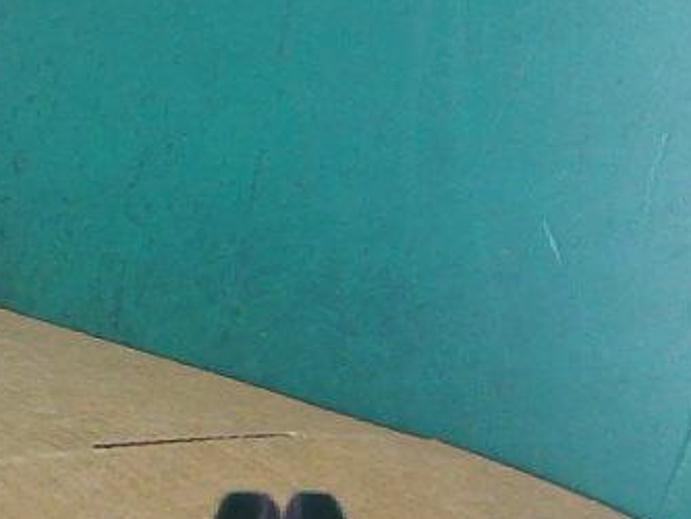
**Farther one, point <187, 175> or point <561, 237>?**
Point <187, 175>.

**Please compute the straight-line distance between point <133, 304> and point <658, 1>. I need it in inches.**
7.1 inches.

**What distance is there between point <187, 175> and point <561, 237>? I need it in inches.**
4.9 inches.

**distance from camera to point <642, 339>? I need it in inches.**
9.6 inches.

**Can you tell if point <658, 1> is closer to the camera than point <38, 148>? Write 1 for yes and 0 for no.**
1

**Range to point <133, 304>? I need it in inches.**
13.1 inches.

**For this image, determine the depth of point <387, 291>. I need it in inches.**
11.1 inches.

